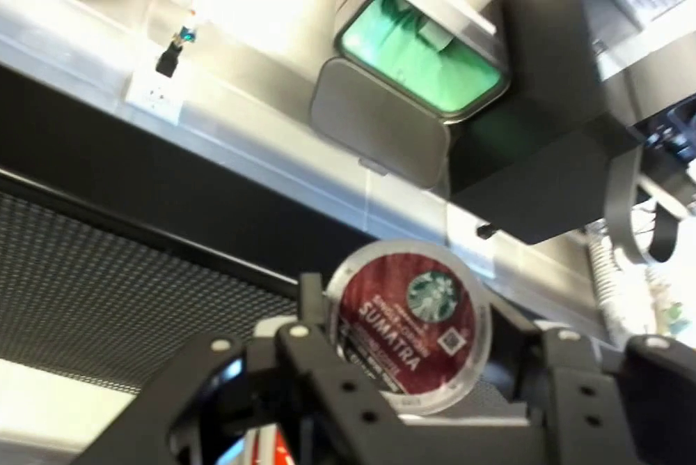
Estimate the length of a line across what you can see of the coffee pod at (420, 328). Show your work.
True size: about 5.0 cm
Endpoints: (348, 256), (475, 382)
Size in pixels = sqrt((475 - 348)^2 + (382 - 256)^2) = 179 px
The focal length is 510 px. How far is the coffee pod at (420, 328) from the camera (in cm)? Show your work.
Distance = focal length * true size / size in pixels = 510 * 5.0 / 179 = 14.2 cm
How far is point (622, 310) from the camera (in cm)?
113.2
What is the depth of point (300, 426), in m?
0.108
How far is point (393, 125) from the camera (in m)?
0.709
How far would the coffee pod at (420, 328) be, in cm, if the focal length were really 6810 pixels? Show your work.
Distance = focal length * true size / size in pixels = 6810 * 5.0 / 179 = 190.2 cm
